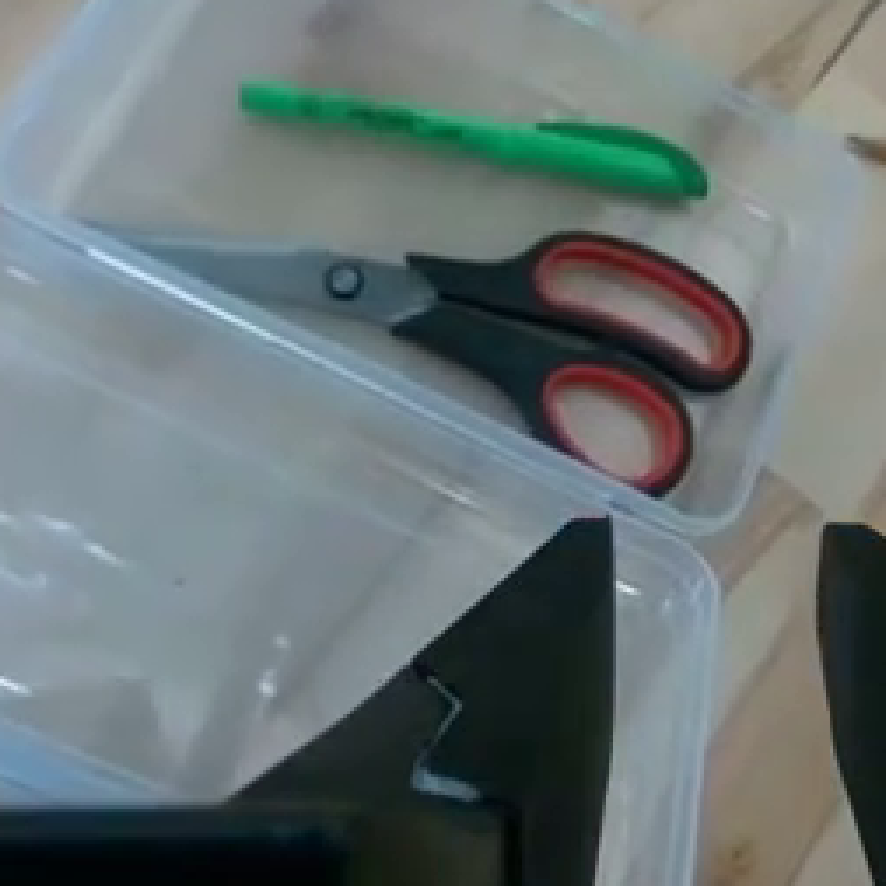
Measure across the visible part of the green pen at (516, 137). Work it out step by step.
Physical span ≈ 13.7 cm
Opposite edges: (247, 84), (708, 176)
Apparent span = √((708 - 247)² + (176 - 84)²) = 470 px
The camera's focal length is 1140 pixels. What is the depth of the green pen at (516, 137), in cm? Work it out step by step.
Depth = focal length · physical span / apparent span = 1140 · 13.7 / 470 = 33.2 cm
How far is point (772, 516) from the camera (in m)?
0.34
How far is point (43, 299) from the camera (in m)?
0.30
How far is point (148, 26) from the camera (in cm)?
32.6
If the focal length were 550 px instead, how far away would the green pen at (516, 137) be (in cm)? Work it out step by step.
Depth = focal length · physical span / apparent span = 550 · 13.7 / 470 = 16.0 cm
